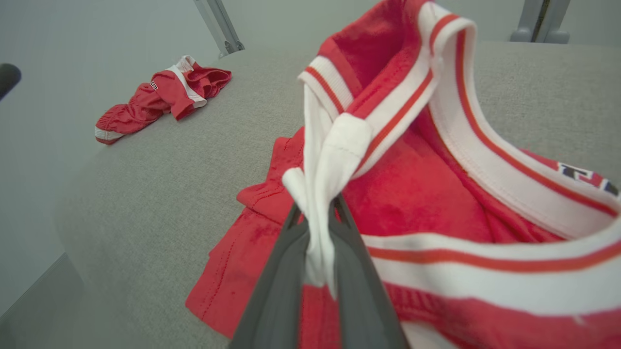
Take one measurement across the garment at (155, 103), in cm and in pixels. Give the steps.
Real size ≈ 23.3 cm
Edge pixels: (97, 140), (214, 68)
Size in the image = √((214 − 97)² + (140 − 68)²) = 137 px
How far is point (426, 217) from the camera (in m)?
0.135
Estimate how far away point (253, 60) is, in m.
0.452
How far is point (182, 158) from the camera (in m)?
0.296
